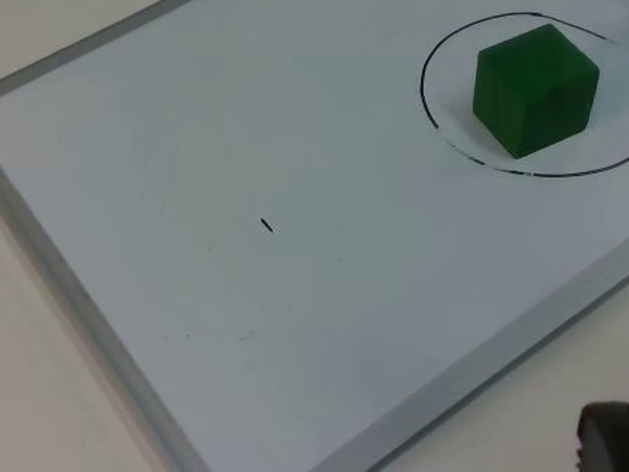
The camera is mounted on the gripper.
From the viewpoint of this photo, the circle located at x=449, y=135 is 54cm away.
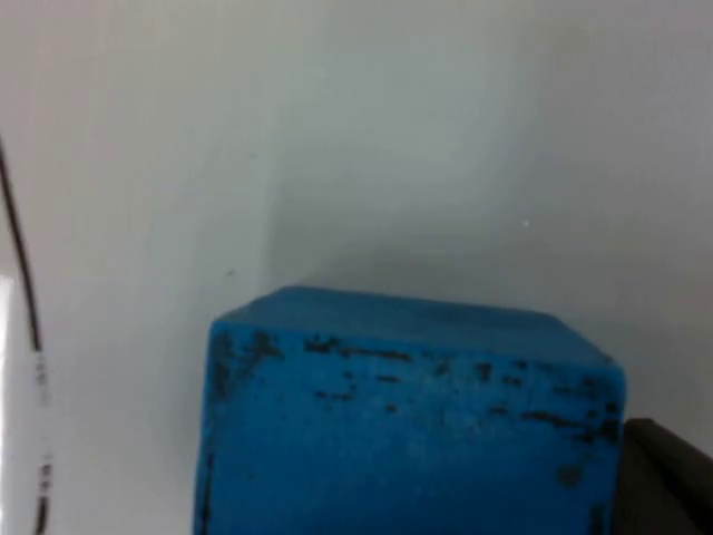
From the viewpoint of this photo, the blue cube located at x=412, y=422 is 8cm away.
